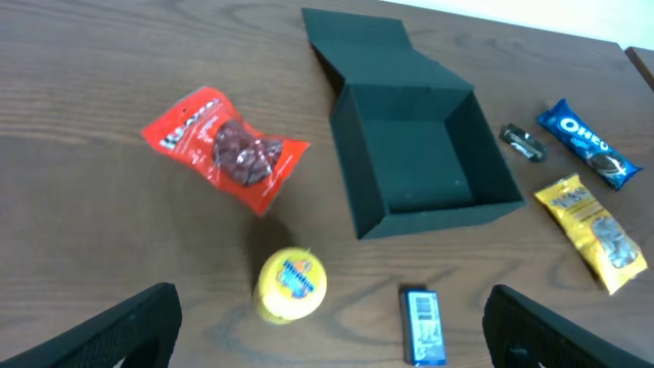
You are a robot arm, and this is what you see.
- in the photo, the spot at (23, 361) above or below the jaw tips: below
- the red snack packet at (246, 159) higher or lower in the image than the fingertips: higher
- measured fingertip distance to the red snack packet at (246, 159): 30 cm
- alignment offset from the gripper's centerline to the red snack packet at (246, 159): 9 cm left, then 7 cm down
